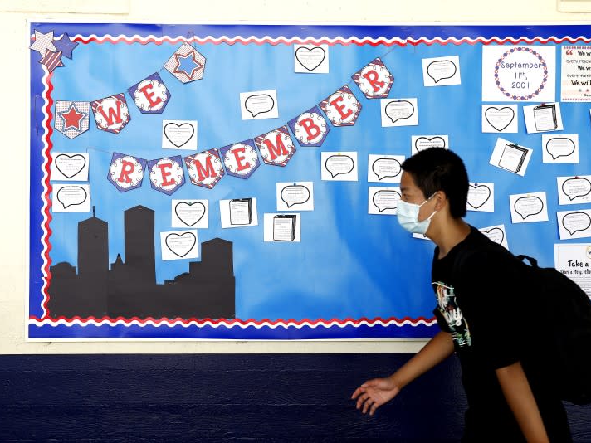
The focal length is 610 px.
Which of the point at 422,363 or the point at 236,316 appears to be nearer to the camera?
the point at 422,363

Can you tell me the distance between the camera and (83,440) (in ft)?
10.3

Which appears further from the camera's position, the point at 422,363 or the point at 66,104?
the point at 66,104

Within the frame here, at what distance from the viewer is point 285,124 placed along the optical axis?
10.4 feet

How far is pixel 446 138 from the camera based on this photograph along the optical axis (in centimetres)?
319

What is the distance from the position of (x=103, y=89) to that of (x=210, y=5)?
0.70 metres

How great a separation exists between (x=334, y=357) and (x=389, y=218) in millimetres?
781

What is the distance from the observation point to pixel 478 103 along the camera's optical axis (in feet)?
10.5

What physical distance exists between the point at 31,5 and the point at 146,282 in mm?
1543

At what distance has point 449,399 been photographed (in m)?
3.19

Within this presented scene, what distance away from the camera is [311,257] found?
316 centimetres

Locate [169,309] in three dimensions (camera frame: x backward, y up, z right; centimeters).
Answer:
(-314, -46, -65)

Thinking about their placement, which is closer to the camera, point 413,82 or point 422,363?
point 422,363

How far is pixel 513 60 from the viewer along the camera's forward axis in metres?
3.19

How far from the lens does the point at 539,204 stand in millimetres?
3194

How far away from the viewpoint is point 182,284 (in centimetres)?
314

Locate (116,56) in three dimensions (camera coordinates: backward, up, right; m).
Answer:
(-3.14, 0.85, -0.92)

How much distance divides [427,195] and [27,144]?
83.7 inches

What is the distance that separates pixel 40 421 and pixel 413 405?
6.35 feet

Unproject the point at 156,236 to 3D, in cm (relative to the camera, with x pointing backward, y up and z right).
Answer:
(-314, -8, -72)

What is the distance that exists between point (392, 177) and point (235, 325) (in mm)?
1117
